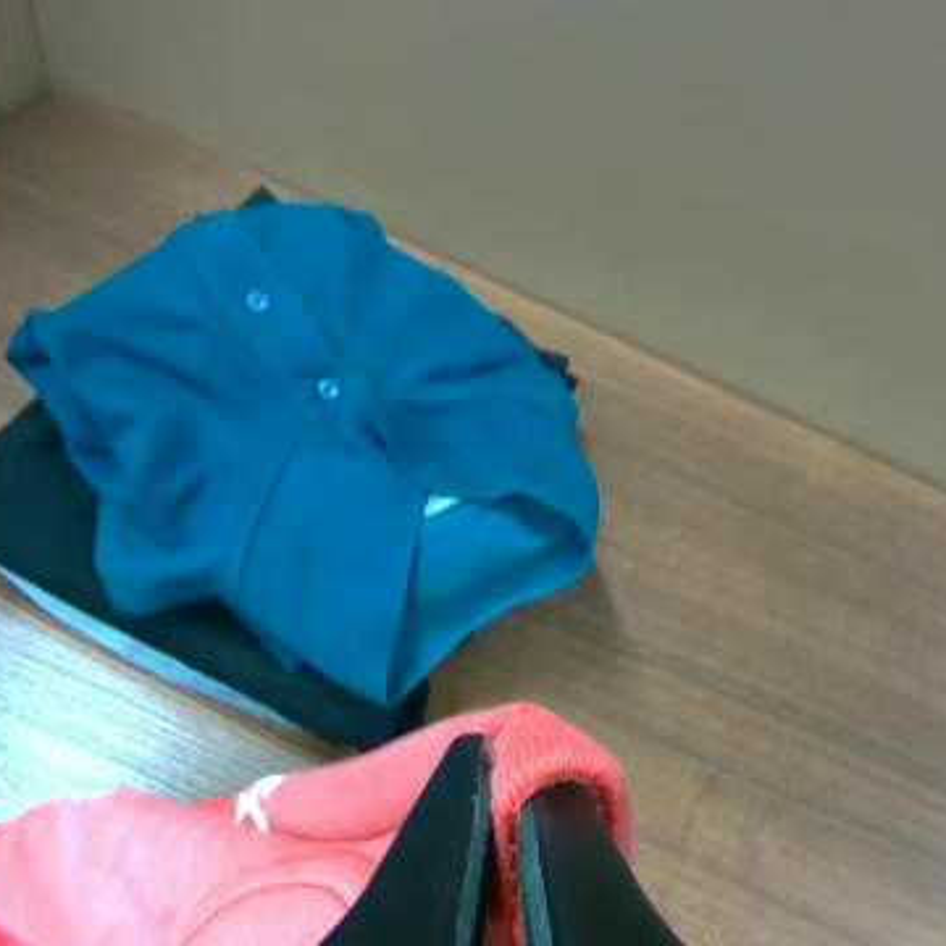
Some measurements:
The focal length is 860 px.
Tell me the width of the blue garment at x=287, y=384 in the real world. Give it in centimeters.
23.9 centimeters

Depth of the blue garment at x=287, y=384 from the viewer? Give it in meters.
0.429 meters

